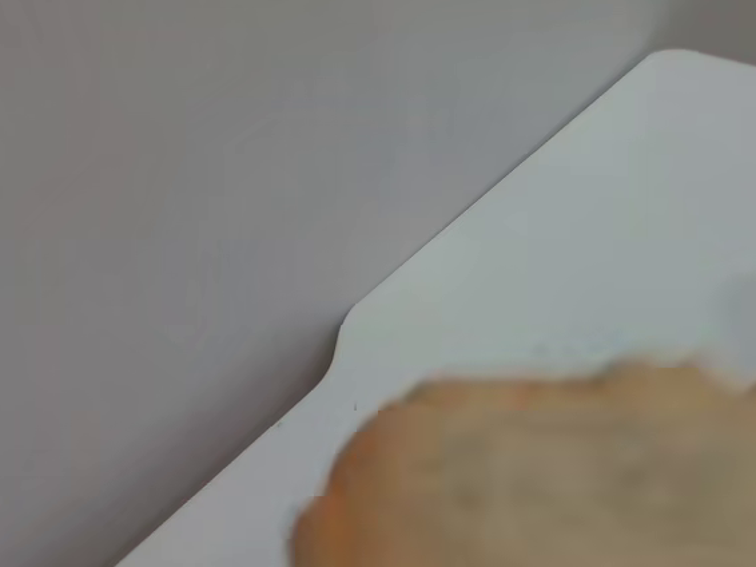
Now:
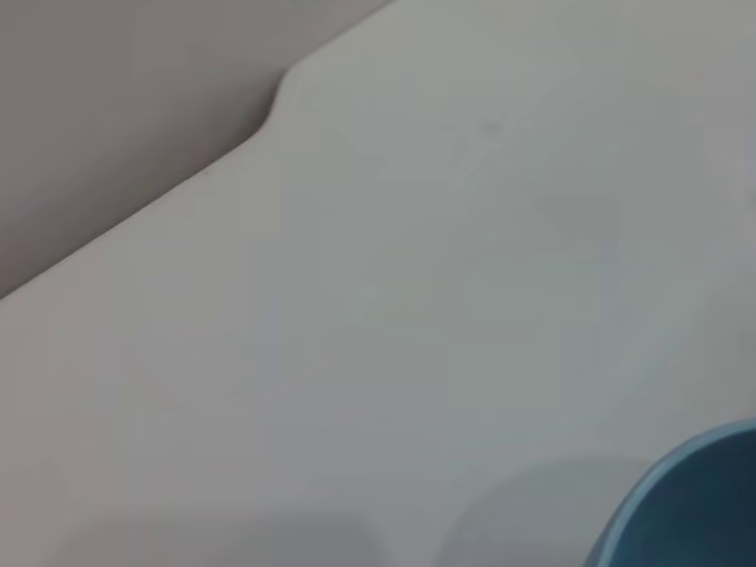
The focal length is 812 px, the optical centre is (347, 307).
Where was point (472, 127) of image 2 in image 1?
[516, 352]
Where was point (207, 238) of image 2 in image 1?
[285, 491]
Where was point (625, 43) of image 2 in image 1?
[649, 253]
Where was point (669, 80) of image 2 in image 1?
[697, 285]
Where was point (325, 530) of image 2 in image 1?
out of view
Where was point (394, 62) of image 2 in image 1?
[437, 296]
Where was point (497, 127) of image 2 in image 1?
[539, 350]
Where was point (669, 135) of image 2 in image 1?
[705, 341]
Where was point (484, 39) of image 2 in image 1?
[517, 264]
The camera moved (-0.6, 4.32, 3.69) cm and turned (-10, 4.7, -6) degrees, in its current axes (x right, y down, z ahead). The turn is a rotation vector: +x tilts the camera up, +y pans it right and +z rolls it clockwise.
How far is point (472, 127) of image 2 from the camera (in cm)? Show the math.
Same point in image 1: (516, 352)
Lens distortion: small
With the camera's turn undone = (516, 352) rotated by (10, -4.7, 6) degrees = (450, 224)
Parallax in y = 224 - 127 = 97 px
Pixels from centre = 224 - 307 = -83 px
Depth = (focal length * move down - pixels from centre * move ahead) / parallax = (812 * 4.32 - (-83) * 3.69) / 97 = (3507.84 - (-306.27)) / 97 = 3814.11 / 97 = 39.3 cm
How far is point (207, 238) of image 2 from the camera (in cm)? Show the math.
Same point in image 1: (285, 491)
Lens distortion: small
With the camera's turn undone = (285, 491) rotated by (10, -4.7, 6) degrees = (208, 337)
Parallax in y = 337 - 238 = 99 px
Pixels from centre = 337 - 307 = 30 px
Depth = (focal length * move down - pixels from centre * move ahead) / parallax = (812 * 4.32 - 30 * 3.69) / 99 = (3507.84 - 110.7) / 99 = 3397.14 / 99 = 34.3 cm
